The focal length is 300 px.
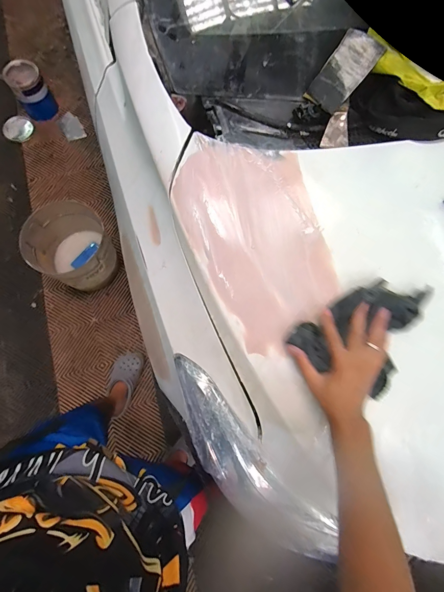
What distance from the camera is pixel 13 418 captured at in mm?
1249

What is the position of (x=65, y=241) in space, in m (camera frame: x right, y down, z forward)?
(-0.710, -0.248, 1.376)

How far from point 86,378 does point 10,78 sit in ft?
5.065

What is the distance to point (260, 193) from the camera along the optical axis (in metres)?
0.498

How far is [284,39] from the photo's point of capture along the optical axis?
517 mm

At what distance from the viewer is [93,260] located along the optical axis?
1.201 m

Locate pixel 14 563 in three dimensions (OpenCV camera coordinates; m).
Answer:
(-0.181, 0.233, 0.265)

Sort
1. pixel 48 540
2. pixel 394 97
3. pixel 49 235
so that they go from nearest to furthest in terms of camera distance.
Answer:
pixel 48 540
pixel 394 97
pixel 49 235

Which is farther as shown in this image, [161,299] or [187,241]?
[161,299]

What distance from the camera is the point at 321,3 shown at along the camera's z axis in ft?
1.656

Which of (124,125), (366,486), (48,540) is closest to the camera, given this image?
(48,540)

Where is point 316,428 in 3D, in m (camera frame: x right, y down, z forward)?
(0.154, 0.216, 0.496)

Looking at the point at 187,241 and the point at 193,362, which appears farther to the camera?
the point at 193,362

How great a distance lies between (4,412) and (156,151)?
1.292 m

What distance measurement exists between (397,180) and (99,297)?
1.283m

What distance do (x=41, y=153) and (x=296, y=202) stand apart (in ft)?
5.486

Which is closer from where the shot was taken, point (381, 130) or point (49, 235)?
point (381, 130)

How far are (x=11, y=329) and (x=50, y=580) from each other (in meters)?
1.356

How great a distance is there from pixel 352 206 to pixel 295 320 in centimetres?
21.4

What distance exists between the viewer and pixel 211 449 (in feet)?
1.863

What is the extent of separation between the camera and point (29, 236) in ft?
4.114

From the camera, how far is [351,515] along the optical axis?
1.176 ft

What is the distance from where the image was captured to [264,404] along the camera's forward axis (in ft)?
1.710
